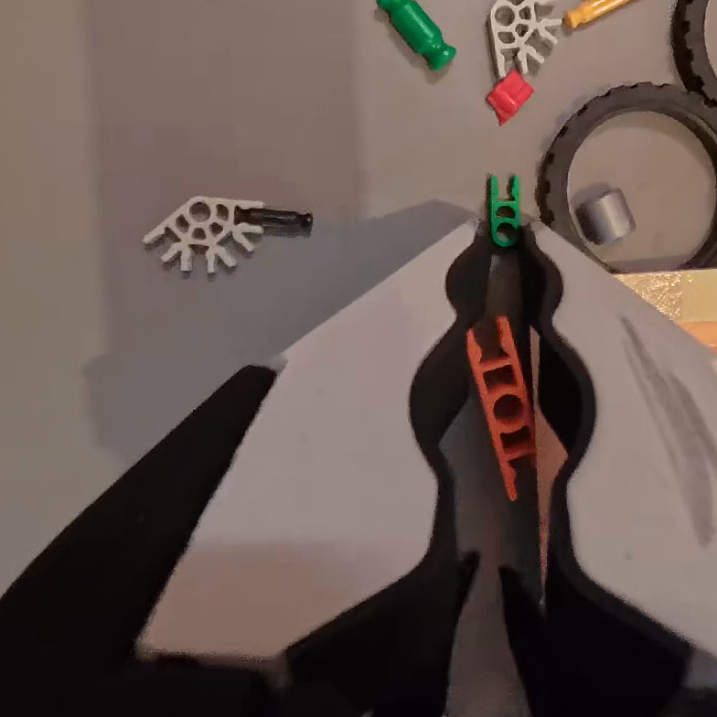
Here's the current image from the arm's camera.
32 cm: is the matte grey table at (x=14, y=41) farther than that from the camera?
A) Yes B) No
B)

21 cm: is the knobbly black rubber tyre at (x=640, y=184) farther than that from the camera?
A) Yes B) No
B)

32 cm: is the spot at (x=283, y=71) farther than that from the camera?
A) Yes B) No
B)

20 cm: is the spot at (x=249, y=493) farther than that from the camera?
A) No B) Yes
A)

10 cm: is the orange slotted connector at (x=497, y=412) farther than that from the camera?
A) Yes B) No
A)

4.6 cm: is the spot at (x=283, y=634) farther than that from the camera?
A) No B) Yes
B)

